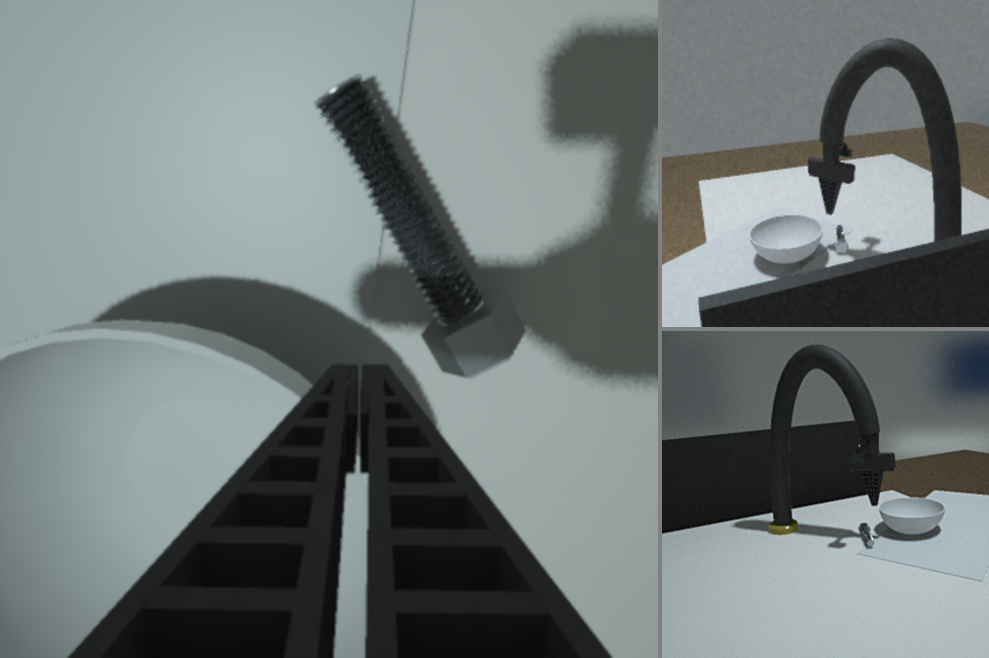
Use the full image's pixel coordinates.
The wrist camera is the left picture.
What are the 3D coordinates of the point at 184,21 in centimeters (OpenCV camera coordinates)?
(-5.2, -11.1, 21.2)

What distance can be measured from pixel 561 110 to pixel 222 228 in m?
0.137

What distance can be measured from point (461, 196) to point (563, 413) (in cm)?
10.4

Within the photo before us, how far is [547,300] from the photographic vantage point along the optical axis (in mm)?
231

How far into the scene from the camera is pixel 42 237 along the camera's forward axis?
24.6cm

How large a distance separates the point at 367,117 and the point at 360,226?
0.152 ft

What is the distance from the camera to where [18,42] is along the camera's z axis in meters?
0.222

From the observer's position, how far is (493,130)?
21.3 centimetres

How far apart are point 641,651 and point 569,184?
237 millimetres

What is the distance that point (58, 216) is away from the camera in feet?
0.796

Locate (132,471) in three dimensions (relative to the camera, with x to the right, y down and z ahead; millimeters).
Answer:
(-91, 67, 275)

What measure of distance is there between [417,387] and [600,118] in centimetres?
12.7

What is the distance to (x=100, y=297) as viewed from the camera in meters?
0.252

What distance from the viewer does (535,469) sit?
0.842 feet

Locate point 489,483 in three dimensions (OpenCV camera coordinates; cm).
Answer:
(7.4, 7.1, 26.2)

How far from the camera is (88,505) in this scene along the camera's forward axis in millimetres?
275

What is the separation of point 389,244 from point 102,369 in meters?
0.129

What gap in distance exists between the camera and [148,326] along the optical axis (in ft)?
0.611
